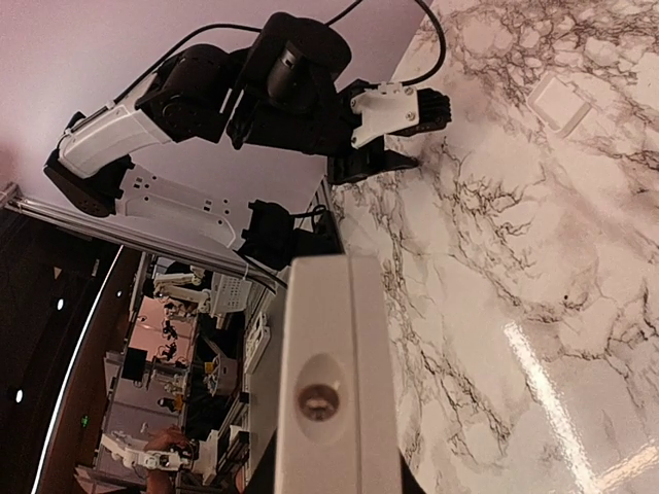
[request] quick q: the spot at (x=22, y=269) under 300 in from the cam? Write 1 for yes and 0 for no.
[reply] 1
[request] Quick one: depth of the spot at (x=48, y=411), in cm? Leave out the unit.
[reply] 323.8
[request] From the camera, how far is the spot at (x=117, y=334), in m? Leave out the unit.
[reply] 4.391
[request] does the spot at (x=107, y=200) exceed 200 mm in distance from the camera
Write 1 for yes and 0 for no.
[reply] 1
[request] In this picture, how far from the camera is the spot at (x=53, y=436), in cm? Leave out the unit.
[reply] 305.9
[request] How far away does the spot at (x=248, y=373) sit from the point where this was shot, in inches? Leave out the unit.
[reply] 33.1
